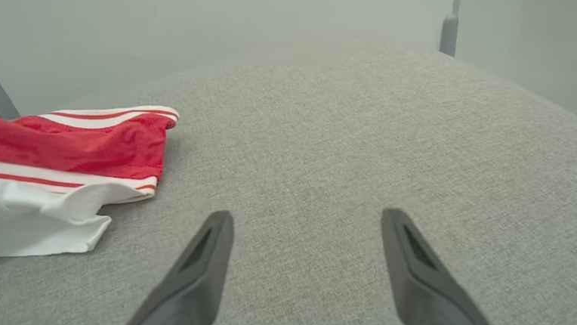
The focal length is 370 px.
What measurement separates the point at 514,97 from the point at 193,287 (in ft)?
1.14

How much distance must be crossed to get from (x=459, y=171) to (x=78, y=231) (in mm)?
250

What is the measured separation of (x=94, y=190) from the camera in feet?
0.74

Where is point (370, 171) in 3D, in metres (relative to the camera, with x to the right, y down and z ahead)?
(0.057, 0.007, 0.259)

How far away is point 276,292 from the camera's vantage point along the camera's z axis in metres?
0.19

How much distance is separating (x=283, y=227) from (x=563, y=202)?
17.5 centimetres

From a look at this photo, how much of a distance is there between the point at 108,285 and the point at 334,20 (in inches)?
29.79

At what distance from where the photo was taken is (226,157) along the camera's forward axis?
287mm

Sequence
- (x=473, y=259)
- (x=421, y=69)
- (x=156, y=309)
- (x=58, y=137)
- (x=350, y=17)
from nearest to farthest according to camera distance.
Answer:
(x=156, y=309)
(x=473, y=259)
(x=58, y=137)
(x=421, y=69)
(x=350, y=17)

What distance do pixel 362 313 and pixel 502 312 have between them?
0.07 m

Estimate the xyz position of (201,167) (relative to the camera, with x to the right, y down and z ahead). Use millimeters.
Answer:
(-65, 4, 280)

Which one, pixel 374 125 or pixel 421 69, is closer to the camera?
pixel 374 125

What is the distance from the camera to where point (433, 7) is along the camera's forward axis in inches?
35.34

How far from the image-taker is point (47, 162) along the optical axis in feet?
0.78

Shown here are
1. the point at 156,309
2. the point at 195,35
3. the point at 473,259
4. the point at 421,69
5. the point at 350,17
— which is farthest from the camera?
the point at 350,17

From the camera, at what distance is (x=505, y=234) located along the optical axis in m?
0.21

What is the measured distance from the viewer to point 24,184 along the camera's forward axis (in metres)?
0.22

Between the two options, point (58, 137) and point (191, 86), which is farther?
point (191, 86)

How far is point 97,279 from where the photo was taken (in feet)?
0.68

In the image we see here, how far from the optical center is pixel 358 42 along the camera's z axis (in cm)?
47.8

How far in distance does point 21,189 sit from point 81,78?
1.901ft

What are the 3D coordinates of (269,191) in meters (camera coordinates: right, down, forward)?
(-0.013, 0.020, 0.252)

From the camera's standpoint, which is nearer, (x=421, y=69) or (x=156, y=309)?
(x=156, y=309)
